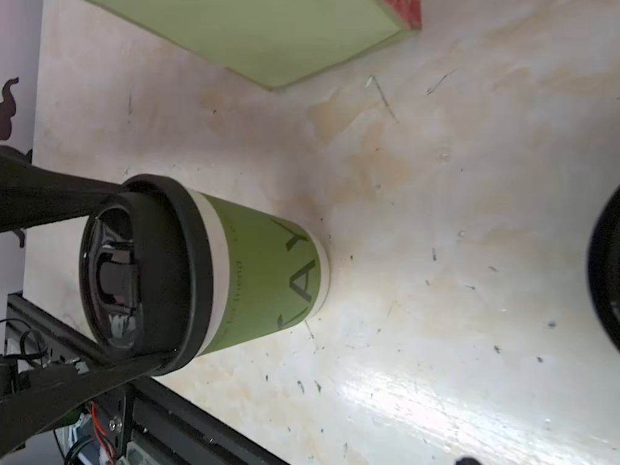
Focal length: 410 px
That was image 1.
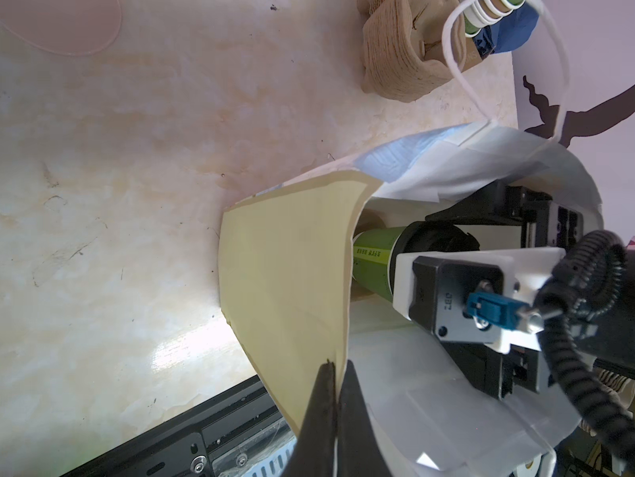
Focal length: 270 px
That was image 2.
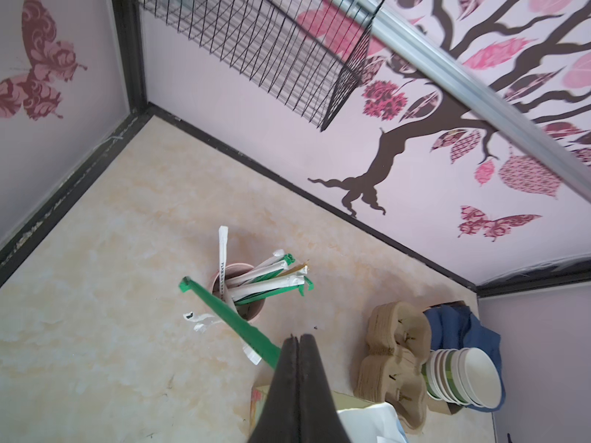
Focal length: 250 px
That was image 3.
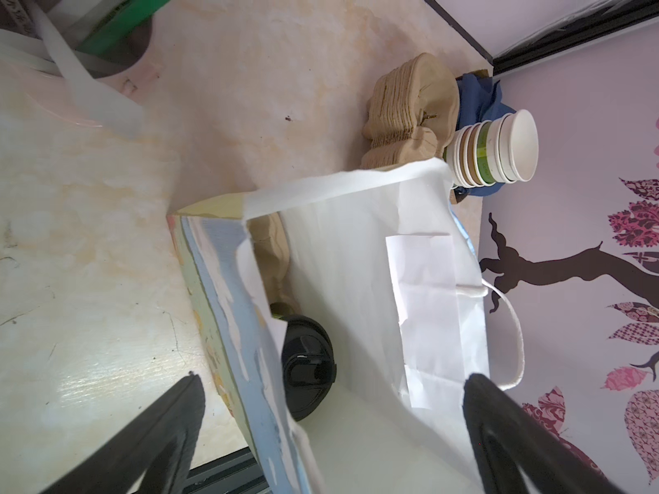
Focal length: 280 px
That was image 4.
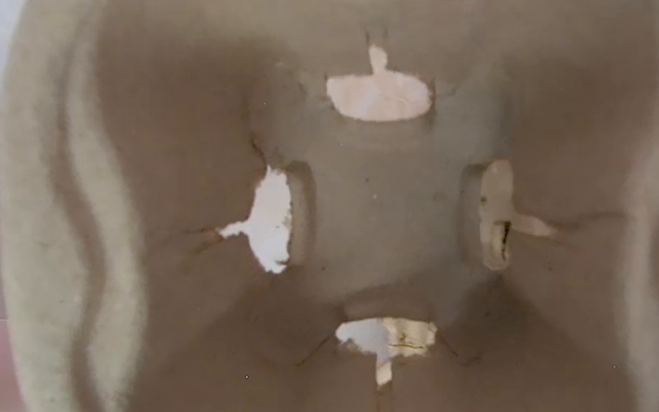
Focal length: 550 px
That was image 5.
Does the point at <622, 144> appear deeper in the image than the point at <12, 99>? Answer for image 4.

yes

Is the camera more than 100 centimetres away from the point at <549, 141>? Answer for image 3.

no

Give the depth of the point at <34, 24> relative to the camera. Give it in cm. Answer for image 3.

That's 32.1 centimetres.

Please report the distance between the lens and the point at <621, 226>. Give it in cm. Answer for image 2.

It's 53.0 centimetres away.

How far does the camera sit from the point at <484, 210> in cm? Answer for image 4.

Close to 77.8 centimetres.

